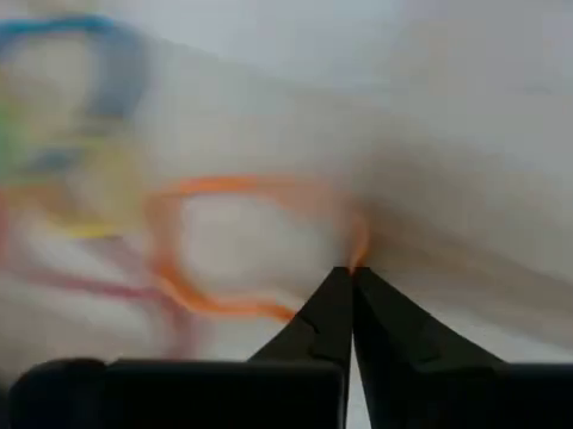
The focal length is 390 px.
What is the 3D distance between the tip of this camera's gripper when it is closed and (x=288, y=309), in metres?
0.025

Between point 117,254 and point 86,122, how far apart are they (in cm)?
4.2

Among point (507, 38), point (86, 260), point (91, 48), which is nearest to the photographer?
point (507, 38)

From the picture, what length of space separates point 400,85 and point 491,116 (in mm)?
24

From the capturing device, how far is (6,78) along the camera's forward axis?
12.3 centimetres

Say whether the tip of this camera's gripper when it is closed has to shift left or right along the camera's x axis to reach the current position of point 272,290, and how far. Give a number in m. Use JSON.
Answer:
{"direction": "left", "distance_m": 0.023}

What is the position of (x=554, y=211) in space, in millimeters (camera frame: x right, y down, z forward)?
(69, -1, 95)

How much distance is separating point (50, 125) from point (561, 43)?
142 millimetres

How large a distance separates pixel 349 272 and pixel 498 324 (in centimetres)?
4.7

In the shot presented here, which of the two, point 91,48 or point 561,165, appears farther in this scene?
point 91,48

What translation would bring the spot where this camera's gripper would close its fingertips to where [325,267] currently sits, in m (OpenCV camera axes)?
(-0.007, -0.004, 0.007)

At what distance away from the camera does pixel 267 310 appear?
12.3 cm

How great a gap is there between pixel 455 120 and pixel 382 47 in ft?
0.085

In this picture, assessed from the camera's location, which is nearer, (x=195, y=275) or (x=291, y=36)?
(x=291, y=36)

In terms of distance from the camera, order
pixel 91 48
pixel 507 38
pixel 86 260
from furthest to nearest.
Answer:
pixel 86 260 → pixel 91 48 → pixel 507 38

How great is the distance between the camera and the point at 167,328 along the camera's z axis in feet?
0.441

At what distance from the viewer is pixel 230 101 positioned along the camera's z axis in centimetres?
10.8

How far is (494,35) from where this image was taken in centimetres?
8.8

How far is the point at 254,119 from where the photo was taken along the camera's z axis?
0.108 metres

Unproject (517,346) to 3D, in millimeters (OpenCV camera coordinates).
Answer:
(67, 38, 107)

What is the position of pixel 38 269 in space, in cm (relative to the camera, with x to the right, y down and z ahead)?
(-8.6, 1.9, 14.1)

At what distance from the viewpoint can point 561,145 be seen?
9.1cm

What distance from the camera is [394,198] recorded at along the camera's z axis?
104 mm

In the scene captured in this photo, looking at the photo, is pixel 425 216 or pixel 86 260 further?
pixel 86 260

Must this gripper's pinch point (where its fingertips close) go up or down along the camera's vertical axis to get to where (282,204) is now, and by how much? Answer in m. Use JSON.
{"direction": "up", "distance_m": 0.022}

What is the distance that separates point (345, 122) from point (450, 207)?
3.6 centimetres

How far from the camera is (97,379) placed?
0.036m
